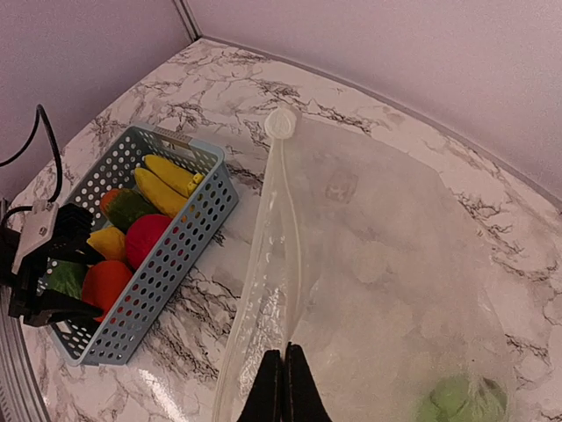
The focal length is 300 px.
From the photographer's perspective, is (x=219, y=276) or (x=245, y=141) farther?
(x=245, y=141)

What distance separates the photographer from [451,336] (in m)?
0.246

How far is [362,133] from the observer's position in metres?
0.407

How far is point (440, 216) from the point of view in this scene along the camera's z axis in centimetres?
31.1

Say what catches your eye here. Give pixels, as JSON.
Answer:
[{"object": "zipper", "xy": [299, 220]}]

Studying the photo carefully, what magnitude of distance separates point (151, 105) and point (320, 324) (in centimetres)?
55.1

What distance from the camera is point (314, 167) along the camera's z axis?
35.7 cm

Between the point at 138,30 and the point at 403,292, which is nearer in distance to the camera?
the point at 403,292

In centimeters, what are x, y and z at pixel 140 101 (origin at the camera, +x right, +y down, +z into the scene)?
(-30.2, -24.3, 61.5)

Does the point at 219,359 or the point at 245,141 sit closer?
the point at 219,359

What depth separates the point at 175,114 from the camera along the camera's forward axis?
21.38 inches

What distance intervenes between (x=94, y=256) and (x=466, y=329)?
0.411 meters

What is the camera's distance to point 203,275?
0.353 m

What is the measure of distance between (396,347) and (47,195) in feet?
2.288

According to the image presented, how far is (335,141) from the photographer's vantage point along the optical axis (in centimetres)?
37.9

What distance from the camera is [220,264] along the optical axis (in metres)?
0.354

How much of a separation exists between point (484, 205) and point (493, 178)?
4.8 centimetres

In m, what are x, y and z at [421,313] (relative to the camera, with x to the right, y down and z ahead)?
(0.145, 0.103, 0.262)
